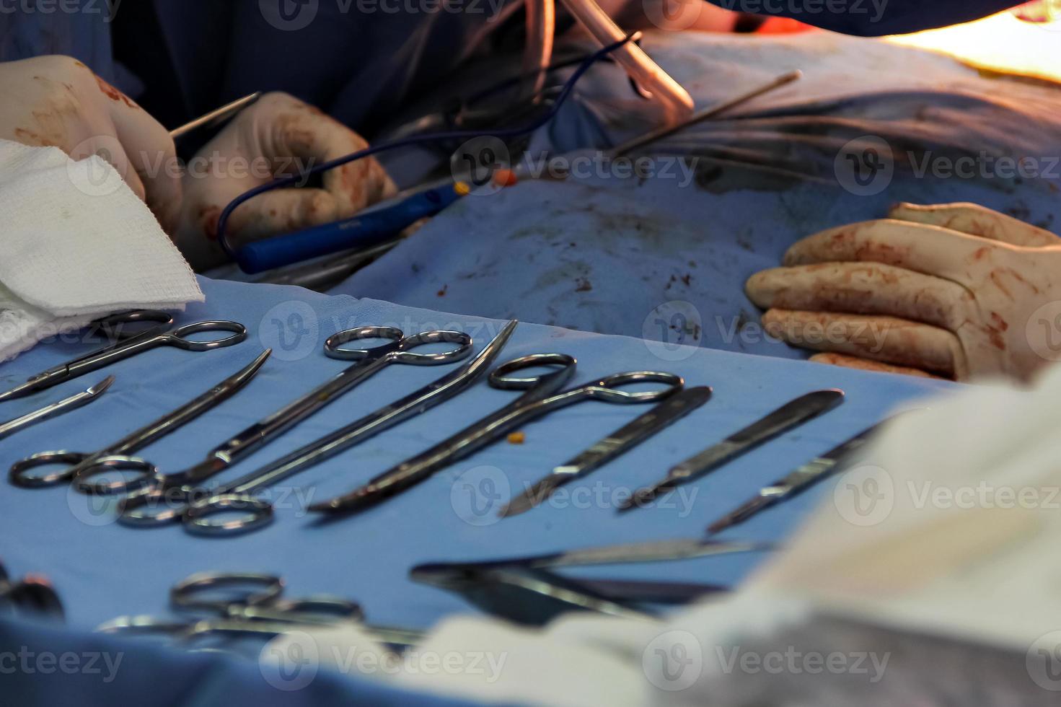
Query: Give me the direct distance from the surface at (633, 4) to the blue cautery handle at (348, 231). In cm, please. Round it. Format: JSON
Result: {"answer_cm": 42}
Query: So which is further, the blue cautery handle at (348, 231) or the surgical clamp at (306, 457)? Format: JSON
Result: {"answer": "blue cautery handle"}
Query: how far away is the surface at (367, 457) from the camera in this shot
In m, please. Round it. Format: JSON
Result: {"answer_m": 0.58}
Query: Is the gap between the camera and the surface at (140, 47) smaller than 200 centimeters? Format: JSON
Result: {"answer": true}
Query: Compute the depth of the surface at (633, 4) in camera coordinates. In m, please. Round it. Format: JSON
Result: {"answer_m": 1.18}
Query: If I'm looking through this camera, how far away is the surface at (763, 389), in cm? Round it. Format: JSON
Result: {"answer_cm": 60}
